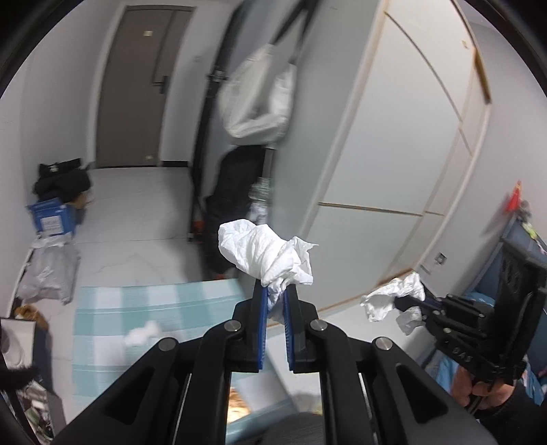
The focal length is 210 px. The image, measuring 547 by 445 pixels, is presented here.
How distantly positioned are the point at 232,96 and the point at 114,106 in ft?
7.204

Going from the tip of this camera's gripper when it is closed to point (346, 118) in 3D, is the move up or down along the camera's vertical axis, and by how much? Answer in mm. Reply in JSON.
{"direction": "up", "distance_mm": 276}

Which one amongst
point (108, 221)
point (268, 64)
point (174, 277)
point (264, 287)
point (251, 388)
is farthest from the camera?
point (108, 221)

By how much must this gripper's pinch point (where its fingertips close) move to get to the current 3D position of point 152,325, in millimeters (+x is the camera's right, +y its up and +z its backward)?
(-264, -164, -241)

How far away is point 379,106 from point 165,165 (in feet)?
8.030

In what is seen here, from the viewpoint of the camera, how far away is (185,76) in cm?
167.5

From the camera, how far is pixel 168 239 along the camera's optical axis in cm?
122.3

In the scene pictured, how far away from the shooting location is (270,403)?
30.7 cm

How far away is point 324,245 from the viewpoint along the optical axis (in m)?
0.611

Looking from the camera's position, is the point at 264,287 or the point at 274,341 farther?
the point at 274,341

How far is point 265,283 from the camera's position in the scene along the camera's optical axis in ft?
0.374

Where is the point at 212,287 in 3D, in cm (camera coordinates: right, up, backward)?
(-15.8, -13.8, -51.3)

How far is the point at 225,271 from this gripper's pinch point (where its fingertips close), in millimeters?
642

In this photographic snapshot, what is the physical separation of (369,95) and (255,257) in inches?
17.74

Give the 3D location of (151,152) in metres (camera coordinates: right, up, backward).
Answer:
(-1.431, 0.948, -2.031)

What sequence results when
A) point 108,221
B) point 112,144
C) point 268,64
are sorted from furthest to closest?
point 112,144 → point 108,221 → point 268,64

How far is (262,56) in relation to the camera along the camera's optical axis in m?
0.420

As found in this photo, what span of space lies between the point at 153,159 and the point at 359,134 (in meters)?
2.428

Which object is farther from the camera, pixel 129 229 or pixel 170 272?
pixel 129 229

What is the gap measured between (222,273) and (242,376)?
44.7 centimetres

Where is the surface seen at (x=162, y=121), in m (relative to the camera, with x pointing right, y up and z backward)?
(-1.251, 1.252, -1.883)

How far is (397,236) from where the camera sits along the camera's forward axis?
2.919ft

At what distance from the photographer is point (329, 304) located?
37.43 inches

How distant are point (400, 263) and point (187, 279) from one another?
1312mm

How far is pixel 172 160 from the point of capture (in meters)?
2.220

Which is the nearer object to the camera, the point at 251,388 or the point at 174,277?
the point at 251,388

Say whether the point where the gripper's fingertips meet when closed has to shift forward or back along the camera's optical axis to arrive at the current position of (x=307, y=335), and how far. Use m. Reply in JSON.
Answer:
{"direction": "back", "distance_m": 0.054}
